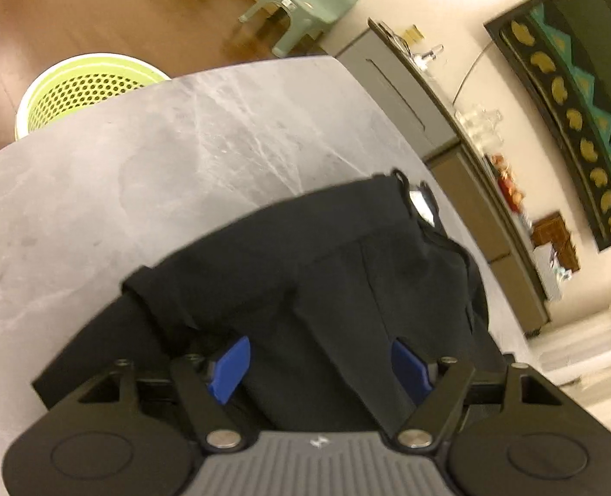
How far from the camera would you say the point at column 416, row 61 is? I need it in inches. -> 49.3 inches
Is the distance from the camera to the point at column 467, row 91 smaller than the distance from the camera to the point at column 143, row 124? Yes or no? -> No
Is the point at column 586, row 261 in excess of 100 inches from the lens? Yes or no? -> No
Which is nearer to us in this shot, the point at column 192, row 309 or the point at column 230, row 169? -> The point at column 192, row 309
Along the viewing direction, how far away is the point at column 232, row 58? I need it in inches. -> 45.5 inches
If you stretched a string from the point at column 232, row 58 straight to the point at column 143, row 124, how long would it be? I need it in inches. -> 48.1 inches
